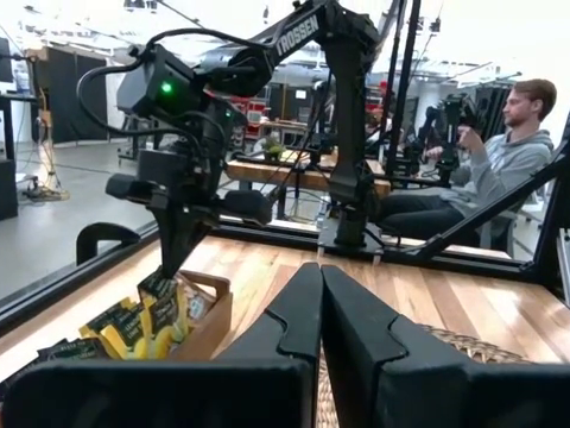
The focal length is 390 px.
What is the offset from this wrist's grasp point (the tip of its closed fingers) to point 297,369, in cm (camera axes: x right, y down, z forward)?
(-1.1, -0.6, -7.4)

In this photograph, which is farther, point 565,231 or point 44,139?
point 44,139

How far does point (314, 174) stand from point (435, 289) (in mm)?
1018

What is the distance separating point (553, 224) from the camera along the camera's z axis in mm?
697

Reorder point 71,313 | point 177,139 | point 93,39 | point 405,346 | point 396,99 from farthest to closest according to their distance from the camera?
point 93,39 → point 396,99 → point 71,313 → point 177,139 → point 405,346

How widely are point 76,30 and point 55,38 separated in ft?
0.877

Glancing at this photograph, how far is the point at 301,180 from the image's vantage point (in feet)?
5.258

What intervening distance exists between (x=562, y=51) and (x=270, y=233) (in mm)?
4140

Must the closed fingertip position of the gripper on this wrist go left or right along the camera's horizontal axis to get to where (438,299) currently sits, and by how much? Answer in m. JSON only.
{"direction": "right", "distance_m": 0.234}

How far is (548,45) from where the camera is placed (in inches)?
141.30

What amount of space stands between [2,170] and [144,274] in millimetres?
3369

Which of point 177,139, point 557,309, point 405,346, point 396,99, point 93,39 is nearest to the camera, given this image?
point 405,346

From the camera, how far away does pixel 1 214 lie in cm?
322.5

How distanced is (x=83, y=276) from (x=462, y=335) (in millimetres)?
538

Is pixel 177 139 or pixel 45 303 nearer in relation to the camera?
pixel 177 139

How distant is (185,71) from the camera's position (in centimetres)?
40.6

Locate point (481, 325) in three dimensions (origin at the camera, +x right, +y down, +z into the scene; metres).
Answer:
(0.280, 0.158, 0.538)

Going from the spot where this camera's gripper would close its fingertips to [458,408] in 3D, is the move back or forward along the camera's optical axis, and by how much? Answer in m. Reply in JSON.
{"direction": "back", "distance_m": 0.071}

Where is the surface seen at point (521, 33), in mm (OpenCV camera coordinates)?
(2267, -1722, 3614)

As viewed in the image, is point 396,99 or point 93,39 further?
point 93,39

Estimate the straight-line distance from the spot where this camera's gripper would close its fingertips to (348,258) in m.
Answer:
0.649

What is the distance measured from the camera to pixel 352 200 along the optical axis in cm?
71.5

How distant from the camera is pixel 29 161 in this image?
4258mm

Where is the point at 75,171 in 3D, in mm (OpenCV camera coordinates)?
(-2625, -528, 4837)

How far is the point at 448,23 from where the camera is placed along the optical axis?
12.346 ft

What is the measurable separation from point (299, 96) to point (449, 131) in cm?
214.0

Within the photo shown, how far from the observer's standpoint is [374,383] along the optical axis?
61 millimetres
